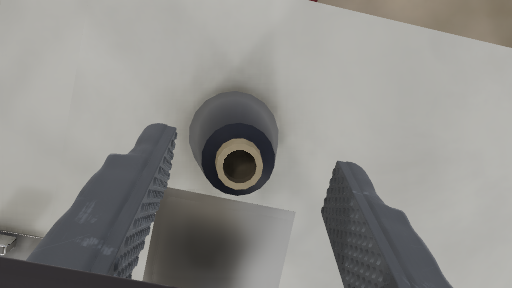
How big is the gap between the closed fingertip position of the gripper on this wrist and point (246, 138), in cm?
3.6

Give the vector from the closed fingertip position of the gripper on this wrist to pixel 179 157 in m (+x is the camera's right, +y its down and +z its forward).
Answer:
(-0.053, -0.001, 0.155)

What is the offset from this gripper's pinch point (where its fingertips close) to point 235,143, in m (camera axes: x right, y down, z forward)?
(-0.007, -0.011, 0.020)

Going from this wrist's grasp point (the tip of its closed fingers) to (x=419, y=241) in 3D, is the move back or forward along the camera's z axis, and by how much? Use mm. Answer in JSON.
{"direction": "back", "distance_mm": 54}

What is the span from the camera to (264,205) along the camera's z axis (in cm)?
34.9

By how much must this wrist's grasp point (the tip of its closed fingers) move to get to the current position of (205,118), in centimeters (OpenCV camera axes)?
(-2.7, -2.5, 8.5)

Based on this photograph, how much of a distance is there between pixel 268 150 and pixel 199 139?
0.144 feet

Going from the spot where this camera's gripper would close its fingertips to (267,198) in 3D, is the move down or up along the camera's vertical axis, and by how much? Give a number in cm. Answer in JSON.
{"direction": "down", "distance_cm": 2.9}

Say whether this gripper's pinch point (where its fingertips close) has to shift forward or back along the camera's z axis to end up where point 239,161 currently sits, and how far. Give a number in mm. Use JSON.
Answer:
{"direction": "forward", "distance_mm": 28}

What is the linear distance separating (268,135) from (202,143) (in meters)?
0.032

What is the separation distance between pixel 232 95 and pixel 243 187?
11.4 cm

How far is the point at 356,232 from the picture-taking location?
0.144m

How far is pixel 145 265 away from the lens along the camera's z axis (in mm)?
348

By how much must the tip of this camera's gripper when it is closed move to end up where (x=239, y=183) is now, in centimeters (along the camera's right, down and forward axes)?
(-0.5, 0.6, 2.0)

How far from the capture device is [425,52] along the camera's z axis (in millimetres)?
343

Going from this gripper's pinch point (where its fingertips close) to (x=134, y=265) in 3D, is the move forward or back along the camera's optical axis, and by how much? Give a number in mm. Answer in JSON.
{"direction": "back", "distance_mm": 59}

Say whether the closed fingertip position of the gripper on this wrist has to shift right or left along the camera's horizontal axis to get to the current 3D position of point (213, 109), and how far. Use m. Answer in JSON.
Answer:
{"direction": "left", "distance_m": 0.023}

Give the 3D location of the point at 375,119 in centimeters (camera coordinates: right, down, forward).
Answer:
(8.7, -1.8, 34.7)

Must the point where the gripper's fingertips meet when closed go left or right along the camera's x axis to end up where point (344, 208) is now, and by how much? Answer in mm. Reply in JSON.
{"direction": "right", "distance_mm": 32}

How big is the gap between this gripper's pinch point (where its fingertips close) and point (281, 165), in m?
0.162
